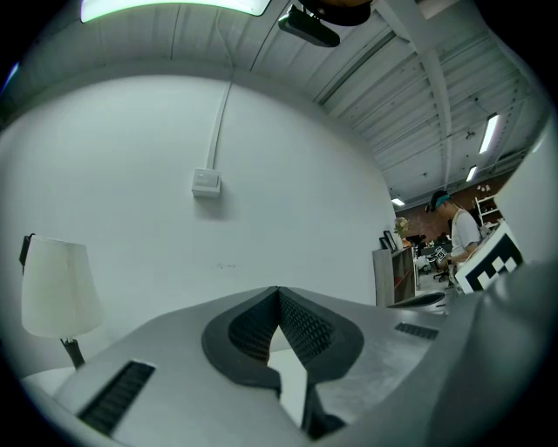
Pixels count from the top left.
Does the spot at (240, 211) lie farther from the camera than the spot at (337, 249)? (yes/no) No.
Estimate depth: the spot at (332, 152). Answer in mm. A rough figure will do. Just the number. 866
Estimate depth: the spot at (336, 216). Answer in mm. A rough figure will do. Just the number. 690
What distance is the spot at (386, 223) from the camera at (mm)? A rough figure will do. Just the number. 1071
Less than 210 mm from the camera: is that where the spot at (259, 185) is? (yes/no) No.
